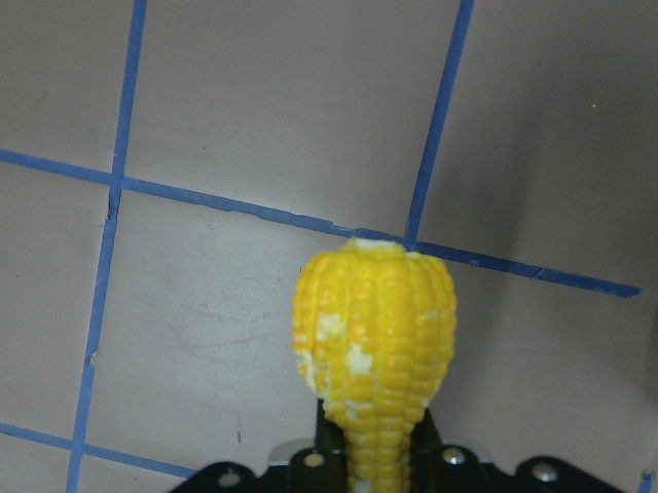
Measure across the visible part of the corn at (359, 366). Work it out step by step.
Physical size: about 4.1 cm
Opposite edges: (298, 366), (446, 366)
Size in pixels = 446 - 298 = 148 px
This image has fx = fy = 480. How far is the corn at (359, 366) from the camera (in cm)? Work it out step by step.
Depth = focal length * physical size / size in pixels = 480 * 4.1 / 148 = 13.3 cm
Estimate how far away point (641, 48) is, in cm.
34.3
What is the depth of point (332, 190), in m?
0.371
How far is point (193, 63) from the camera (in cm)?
36.2
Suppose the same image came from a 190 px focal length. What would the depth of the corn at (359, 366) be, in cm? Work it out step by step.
Depth = focal length * physical size / size in pixels = 190 * 4.1 / 148 = 5.3 cm
